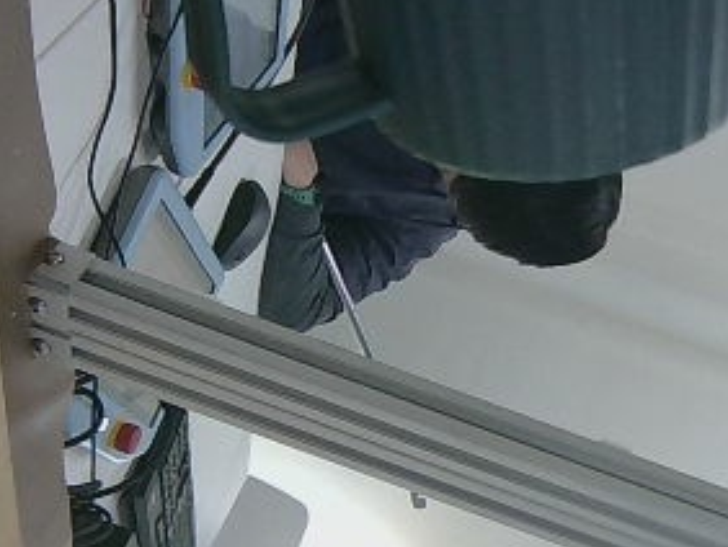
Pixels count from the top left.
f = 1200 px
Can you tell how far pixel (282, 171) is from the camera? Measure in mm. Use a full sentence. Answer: From where the picture was taken, pixel (282, 171) is about 1524 mm away.
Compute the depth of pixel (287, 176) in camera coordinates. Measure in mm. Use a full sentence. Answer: Pixel (287, 176) lies at roughly 1527 mm from the camera.
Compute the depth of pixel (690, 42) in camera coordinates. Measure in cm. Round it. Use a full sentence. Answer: In this image, the depth of pixel (690, 42) is roughly 19 cm.
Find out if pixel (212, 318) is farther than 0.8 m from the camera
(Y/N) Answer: N
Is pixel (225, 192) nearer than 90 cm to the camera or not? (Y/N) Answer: N
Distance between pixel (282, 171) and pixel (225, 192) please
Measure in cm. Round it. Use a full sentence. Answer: The distance separating pixel (282, 171) and pixel (225, 192) is roughly 21 cm.
